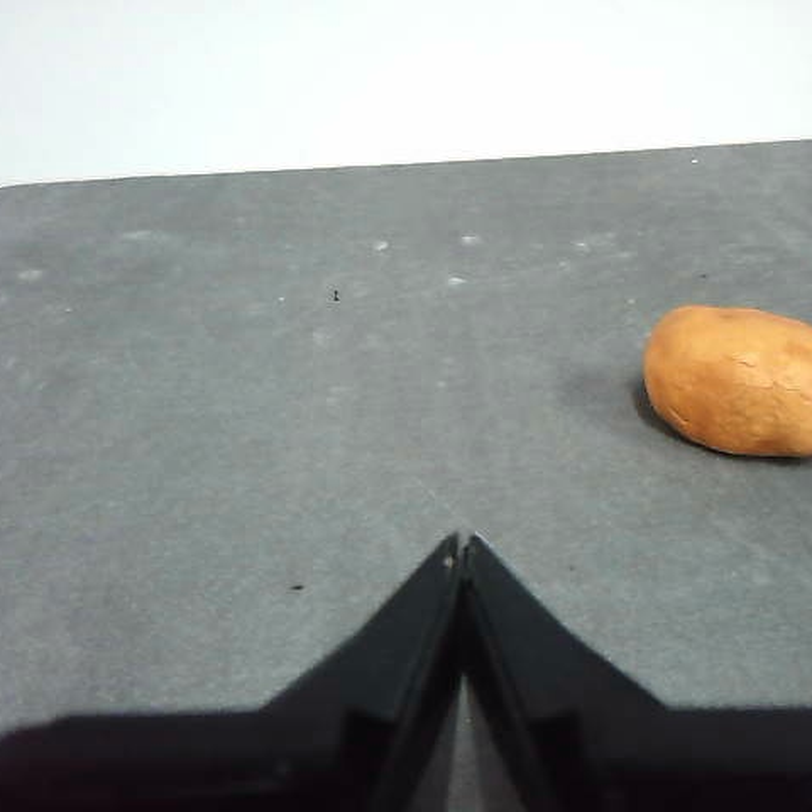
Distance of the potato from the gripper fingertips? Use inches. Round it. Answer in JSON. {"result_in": 8}
